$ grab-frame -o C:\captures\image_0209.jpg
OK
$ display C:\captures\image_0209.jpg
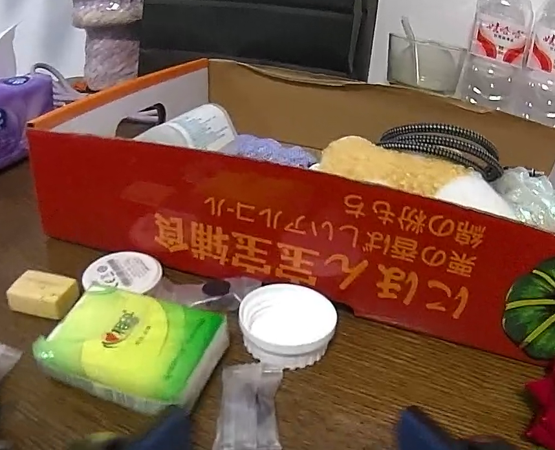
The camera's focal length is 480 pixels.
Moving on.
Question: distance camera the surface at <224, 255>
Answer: 22.9 cm

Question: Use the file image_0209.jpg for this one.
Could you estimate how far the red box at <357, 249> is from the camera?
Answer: 20.2 cm

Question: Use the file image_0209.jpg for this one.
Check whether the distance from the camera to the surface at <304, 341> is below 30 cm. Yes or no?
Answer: Yes

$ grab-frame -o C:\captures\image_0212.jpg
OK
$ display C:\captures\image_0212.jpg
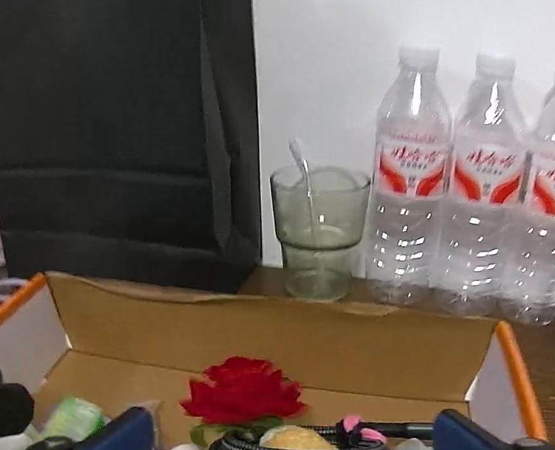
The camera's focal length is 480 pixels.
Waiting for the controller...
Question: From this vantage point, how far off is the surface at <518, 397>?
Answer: 21.2 cm

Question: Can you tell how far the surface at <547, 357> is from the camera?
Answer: 33.9 cm

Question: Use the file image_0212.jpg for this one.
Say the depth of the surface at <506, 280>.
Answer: 38.2 cm

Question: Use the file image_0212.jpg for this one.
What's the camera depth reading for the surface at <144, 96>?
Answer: 35.5 cm

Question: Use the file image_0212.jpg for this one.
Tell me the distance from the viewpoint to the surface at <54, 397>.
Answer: 30.6 cm

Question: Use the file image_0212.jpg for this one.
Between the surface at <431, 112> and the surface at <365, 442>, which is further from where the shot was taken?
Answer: The surface at <431, 112>

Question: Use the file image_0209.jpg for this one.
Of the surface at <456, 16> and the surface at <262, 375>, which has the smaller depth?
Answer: The surface at <262, 375>

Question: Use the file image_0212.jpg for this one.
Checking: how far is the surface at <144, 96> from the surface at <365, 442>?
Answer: 28.9 cm

